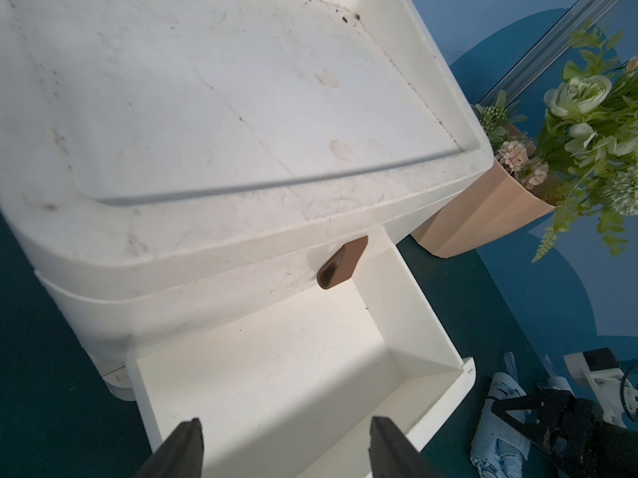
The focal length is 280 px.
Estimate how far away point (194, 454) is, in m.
0.09
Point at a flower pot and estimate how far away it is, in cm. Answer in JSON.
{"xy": [495, 207], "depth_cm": 40.6}
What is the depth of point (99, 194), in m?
0.09
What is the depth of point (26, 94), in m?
0.08
